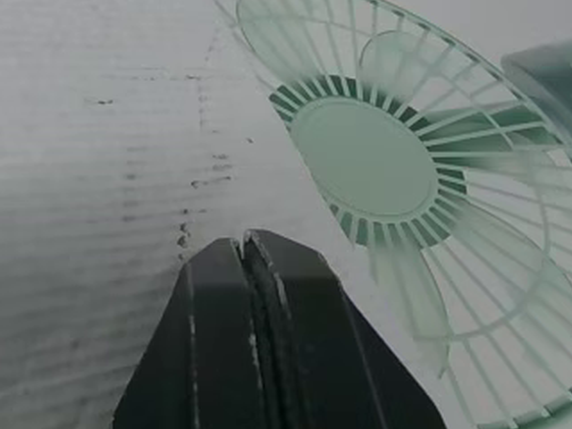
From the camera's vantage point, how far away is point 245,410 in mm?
64

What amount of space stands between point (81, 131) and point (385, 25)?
3.37 inches

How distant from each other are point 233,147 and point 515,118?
8.7 cm

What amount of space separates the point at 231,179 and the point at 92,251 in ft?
0.08

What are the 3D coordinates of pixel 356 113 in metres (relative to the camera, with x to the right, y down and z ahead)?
(0.014, -0.020, 0.143)

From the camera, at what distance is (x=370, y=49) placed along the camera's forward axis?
0.16 m

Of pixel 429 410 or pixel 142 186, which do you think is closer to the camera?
pixel 429 410

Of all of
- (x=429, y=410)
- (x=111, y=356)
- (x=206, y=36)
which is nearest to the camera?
(x=429, y=410)

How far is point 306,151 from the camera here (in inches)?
5.06

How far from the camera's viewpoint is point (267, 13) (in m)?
0.15

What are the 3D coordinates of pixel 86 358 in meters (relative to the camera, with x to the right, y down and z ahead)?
(-0.027, 0.020, 0.093)

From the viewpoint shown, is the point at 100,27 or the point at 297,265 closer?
the point at 297,265

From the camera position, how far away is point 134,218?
0.11 metres

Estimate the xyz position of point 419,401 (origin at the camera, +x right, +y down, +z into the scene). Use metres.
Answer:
(0.013, 0.018, 0.070)

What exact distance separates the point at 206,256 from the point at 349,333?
1.01 inches

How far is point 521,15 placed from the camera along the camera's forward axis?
0.21 m

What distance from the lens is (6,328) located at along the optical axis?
0.09 m

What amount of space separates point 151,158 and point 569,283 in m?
0.09

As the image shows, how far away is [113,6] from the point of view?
12.2 cm

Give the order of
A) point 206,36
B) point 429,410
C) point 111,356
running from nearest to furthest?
point 429,410 → point 111,356 → point 206,36

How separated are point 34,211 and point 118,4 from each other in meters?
0.04

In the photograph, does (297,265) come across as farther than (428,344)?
No

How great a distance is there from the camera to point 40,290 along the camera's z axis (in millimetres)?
96
